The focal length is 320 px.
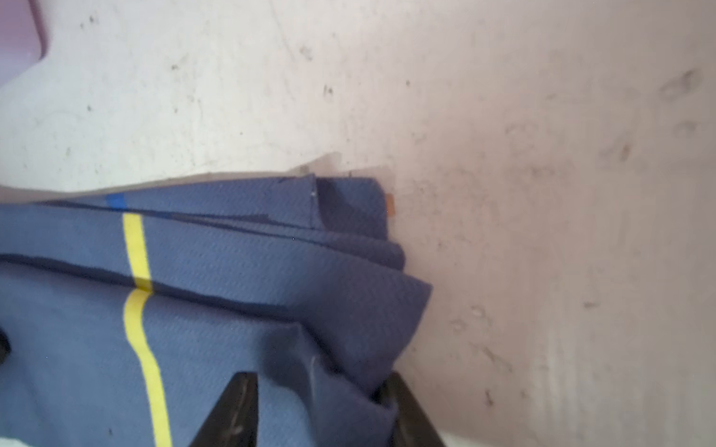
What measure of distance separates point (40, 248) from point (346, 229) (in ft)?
0.429

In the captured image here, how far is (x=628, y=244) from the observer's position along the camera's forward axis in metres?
0.078

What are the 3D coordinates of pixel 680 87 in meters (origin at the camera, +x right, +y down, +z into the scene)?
(0.065, -0.026, 0.071)

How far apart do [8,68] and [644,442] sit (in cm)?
23.0

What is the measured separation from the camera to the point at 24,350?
0.134 m

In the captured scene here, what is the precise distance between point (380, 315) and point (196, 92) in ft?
0.280

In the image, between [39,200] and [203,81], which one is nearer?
[203,81]

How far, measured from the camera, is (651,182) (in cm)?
7.5

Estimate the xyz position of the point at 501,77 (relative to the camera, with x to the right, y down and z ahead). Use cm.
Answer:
(3.3, -3.2, 7.8)

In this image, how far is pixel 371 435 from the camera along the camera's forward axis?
0.248ft

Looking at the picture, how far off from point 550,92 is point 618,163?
0.021 metres

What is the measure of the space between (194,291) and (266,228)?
0.036 m

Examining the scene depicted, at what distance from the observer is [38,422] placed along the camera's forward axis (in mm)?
142

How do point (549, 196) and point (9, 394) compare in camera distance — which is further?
point (9, 394)

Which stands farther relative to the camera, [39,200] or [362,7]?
[39,200]

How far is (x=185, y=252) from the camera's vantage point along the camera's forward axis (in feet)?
0.321

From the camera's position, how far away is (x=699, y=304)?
0.077 metres

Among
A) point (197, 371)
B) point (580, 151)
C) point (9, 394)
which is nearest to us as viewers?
point (580, 151)

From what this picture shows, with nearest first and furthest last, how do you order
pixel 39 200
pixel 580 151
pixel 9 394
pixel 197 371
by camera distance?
pixel 580 151 → pixel 197 371 → pixel 39 200 → pixel 9 394

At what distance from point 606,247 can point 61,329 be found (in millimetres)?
186

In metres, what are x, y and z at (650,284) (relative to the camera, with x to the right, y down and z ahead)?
(0.065, 0.012, 0.079)

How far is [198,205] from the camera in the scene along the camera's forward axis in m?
0.095

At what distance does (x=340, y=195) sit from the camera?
0.086 meters
